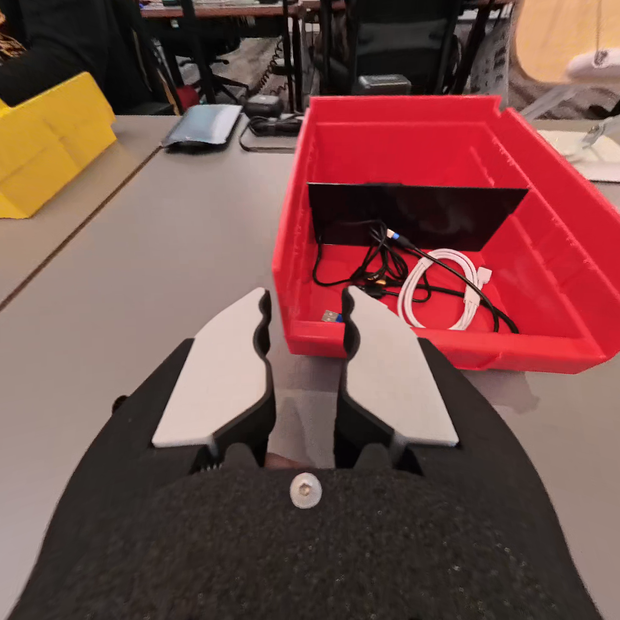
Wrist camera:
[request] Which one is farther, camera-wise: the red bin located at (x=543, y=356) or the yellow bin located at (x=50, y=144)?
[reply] The yellow bin
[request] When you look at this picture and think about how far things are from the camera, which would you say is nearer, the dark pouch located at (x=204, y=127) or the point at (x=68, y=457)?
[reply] The point at (x=68, y=457)
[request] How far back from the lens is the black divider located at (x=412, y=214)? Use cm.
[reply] 25.5 cm
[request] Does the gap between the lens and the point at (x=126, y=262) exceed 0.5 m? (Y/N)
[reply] N
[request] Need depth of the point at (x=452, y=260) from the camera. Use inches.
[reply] 10.9 in
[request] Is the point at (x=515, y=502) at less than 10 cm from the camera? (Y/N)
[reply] Y
